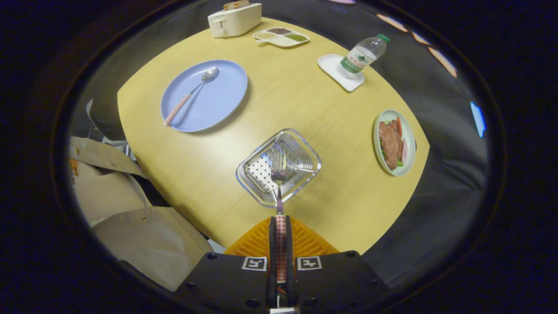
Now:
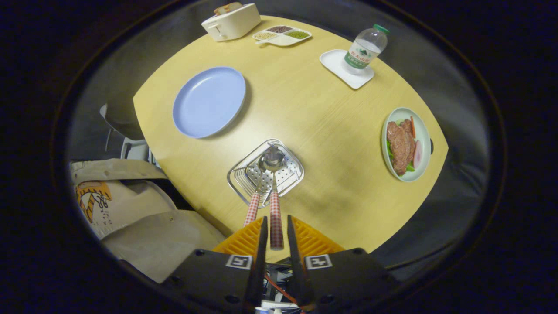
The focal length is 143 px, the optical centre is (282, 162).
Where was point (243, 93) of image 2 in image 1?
[245, 87]
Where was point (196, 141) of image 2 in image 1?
[186, 136]
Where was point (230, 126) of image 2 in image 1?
[227, 120]
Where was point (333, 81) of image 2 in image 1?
[329, 83]
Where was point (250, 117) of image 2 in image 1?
[248, 113]
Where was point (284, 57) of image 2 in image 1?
[283, 58]
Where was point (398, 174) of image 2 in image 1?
[390, 169]
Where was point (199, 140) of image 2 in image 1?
[189, 134]
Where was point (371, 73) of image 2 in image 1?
[362, 78]
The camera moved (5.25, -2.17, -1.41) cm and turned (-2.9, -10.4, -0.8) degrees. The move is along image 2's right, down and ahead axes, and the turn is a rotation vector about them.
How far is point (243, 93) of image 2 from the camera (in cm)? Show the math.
In image 1: (245, 87)
Lens distortion: too large to triangulate
Estimated depth ≈ 26.6 cm
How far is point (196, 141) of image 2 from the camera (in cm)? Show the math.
In image 1: (186, 136)
Lens distortion: too large to triangulate
Estimated depth ≈ 30.8 cm
